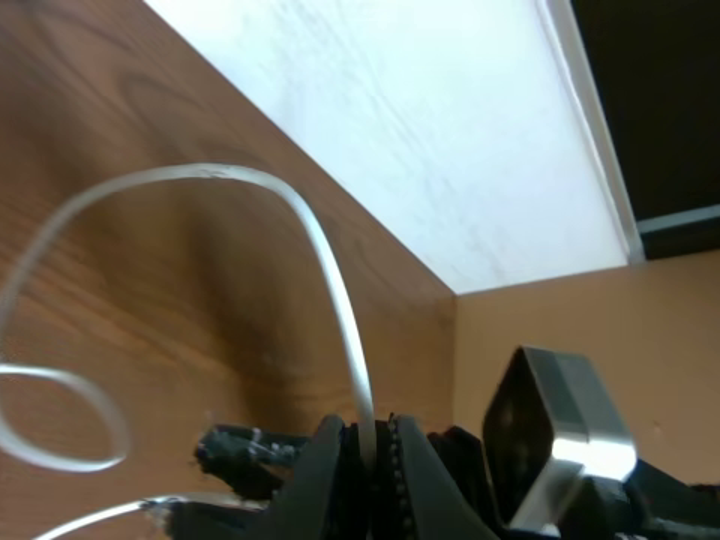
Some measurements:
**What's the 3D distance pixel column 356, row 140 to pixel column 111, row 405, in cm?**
45 centimetres.

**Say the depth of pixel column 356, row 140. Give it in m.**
0.68 metres.

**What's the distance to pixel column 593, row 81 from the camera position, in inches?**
23 inches.

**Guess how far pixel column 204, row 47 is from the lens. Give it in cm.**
56 centimetres.

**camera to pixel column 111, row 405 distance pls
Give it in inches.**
16 inches.

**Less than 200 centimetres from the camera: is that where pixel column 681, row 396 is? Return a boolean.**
True

